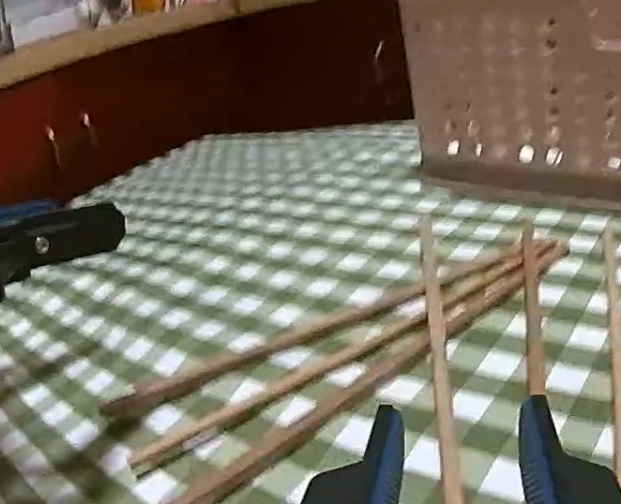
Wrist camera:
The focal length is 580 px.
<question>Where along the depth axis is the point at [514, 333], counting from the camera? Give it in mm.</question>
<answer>236 mm</answer>
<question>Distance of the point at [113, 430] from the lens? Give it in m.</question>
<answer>0.239 m</answer>
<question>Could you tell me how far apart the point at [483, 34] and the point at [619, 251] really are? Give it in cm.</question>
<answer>15.6 cm</answer>
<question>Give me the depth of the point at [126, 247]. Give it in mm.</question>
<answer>439 mm</answer>
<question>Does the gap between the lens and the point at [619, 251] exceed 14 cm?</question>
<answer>Yes</answer>
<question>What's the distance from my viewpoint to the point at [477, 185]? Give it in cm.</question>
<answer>37.9 cm</answer>
